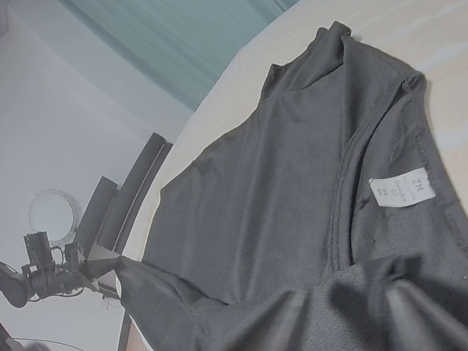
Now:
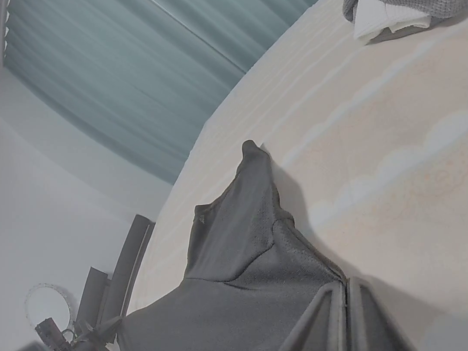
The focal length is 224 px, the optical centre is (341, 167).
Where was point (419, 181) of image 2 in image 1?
[432, 23]
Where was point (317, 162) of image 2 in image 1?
[377, 29]
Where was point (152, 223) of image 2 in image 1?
[167, 143]
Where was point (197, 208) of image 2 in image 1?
[273, 66]
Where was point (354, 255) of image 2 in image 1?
[399, 48]
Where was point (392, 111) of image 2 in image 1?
[423, 6]
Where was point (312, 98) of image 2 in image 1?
[371, 7]
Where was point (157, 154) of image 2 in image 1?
[183, 79]
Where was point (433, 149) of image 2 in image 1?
[440, 15]
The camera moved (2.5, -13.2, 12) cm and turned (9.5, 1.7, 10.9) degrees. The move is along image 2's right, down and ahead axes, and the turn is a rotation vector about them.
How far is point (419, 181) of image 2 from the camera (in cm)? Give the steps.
Same point in image 1: (432, 23)
Lens distortion: too large to triangulate
Depth ≈ 9.8 cm
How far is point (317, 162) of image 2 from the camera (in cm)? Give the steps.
Same point in image 1: (377, 29)
Lens distortion: too large to triangulate
Depth ≈ 16.0 cm
